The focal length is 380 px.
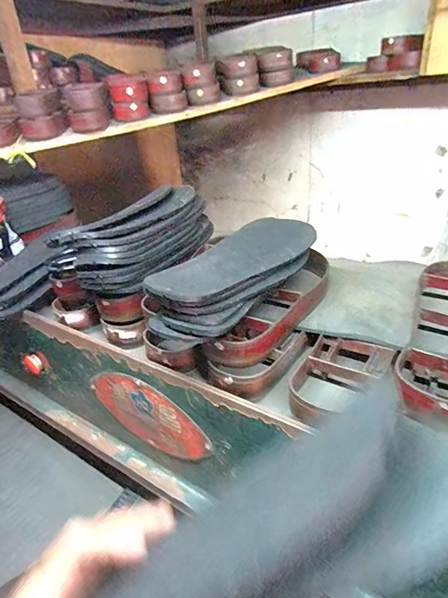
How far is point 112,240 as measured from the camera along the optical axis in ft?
1.73

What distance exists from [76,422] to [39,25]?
1.09m

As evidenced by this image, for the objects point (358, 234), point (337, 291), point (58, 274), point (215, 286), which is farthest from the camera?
point (358, 234)

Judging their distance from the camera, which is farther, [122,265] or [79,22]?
[79,22]

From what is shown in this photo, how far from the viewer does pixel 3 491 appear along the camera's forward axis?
27.43 inches

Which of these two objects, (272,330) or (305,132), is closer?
(272,330)

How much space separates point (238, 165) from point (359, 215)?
58.2 centimetres

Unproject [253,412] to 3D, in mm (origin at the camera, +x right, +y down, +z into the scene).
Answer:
(34, 128, 432)

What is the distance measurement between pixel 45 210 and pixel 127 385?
0.58 m

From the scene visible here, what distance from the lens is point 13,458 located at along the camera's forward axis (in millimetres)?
747

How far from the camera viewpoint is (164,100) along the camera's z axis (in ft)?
2.96

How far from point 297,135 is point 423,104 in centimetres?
44.7

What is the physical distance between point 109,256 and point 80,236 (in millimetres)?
44

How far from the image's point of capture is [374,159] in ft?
4.63

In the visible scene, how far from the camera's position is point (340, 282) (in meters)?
0.62

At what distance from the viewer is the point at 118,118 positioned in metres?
0.86

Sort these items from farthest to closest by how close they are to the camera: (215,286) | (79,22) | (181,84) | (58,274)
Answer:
(79,22)
(181,84)
(58,274)
(215,286)

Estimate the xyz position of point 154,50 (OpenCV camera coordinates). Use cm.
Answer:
(-30.6, -109.9, 169.3)

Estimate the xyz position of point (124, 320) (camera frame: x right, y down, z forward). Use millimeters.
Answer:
(-146, 32, 563)

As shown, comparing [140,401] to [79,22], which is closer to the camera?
[140,401]

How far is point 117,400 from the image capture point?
600mm

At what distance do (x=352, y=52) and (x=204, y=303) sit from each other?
1.18 meters

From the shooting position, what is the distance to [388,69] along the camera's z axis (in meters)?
1.01
